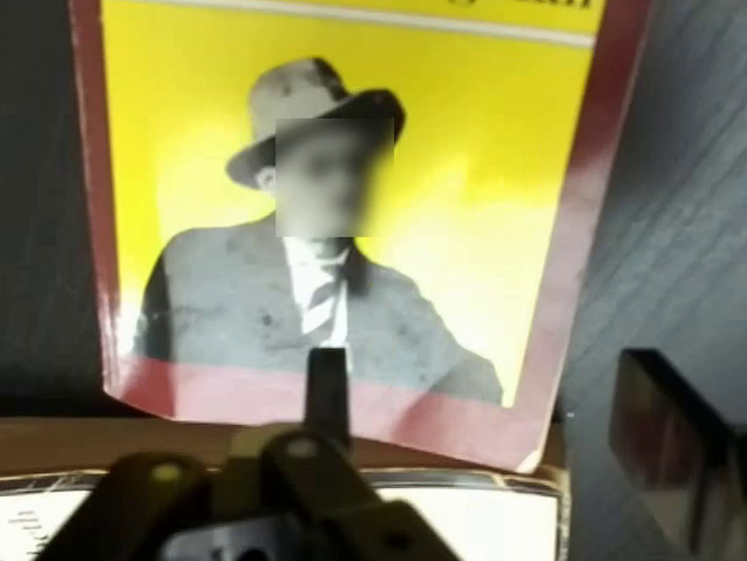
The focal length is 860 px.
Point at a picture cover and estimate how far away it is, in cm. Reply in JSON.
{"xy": [360, 45], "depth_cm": 15.5}
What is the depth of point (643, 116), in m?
0.17
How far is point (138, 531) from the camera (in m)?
0.10
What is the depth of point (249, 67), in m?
0.16
